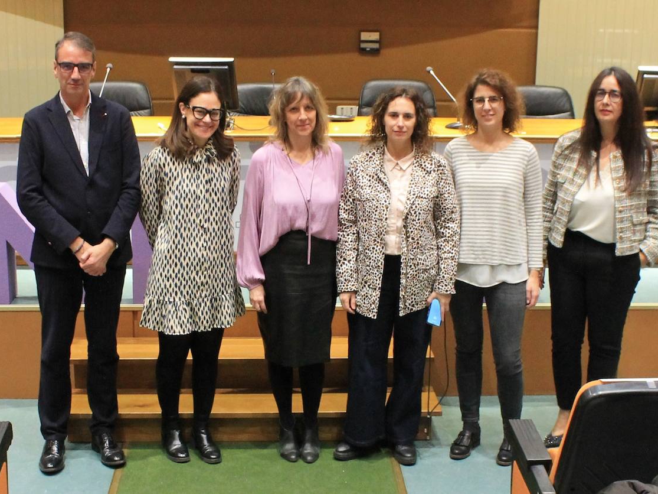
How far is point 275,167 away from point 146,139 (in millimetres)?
1518

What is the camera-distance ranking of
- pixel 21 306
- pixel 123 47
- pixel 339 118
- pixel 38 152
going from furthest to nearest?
pixel 123 47, pixel 339 118, pixel 21 306, pixel 38 152

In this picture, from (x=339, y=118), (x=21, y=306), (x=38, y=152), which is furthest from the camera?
(x=339, y=118)

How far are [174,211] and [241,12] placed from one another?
4.36 metres

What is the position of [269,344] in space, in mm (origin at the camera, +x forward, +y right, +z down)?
(3203, -218, 359)

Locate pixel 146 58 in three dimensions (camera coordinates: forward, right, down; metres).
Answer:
(7.12, -1.50, -1.54)

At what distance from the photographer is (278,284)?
10.3 feet

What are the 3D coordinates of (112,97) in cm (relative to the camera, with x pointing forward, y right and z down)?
(572, -143, -99)

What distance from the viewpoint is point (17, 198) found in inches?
119

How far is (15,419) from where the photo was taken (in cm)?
374

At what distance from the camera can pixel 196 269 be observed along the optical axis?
3116mm

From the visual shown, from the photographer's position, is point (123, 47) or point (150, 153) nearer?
point (150, 153)

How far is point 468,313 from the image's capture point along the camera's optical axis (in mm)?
3284

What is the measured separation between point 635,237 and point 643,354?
43.8 inches

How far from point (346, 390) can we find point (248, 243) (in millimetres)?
1003

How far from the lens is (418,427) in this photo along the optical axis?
140 inches

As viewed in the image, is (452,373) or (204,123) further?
(452,373)

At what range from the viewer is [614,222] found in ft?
10.3

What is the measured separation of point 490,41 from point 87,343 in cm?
480

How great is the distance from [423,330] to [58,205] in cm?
140

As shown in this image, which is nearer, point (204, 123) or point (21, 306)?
point (204, 123)

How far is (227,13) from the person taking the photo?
7055 millimetres

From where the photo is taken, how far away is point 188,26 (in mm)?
7058
